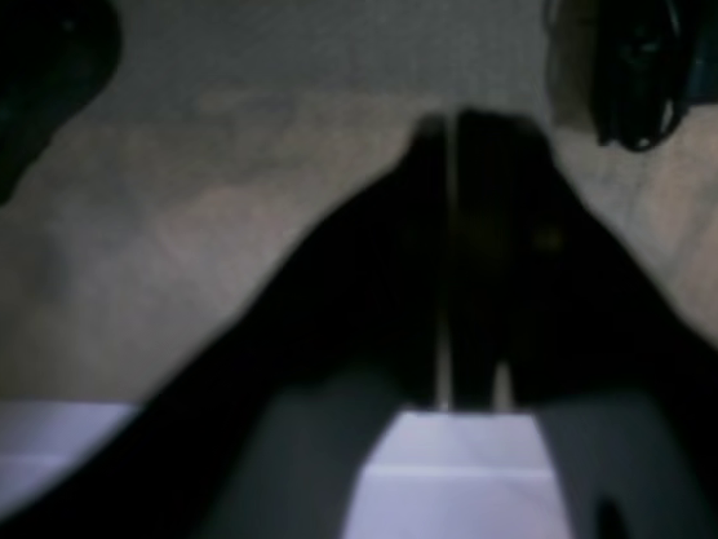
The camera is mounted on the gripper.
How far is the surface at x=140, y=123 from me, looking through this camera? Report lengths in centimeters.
38.3cm from the camera.
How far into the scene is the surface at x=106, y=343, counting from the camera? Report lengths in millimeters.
Close to 520mm.
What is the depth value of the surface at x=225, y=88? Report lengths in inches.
14.2in, roughly.
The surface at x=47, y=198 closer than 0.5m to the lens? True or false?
True
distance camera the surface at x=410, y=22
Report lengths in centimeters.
32.0cm.
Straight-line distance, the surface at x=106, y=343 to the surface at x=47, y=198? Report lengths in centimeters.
~12.9cm
